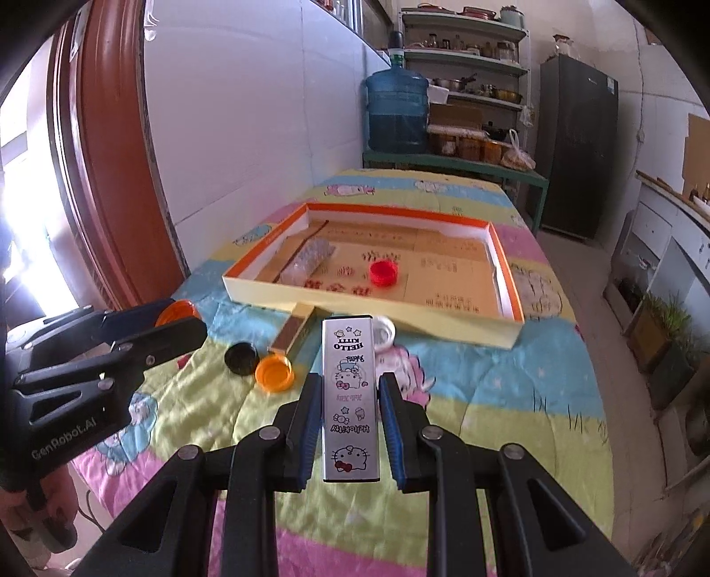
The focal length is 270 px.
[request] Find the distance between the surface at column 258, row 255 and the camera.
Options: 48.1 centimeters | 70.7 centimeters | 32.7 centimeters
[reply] 32.7 centimeters
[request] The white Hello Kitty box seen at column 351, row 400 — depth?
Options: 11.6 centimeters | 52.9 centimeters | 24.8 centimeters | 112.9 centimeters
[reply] 11.6 centimeters
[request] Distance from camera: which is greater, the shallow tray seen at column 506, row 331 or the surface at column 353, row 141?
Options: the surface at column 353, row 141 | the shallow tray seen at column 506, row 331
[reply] the surface at column 353, row 141
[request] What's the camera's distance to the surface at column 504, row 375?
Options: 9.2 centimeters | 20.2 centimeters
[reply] 20.2 centimeters
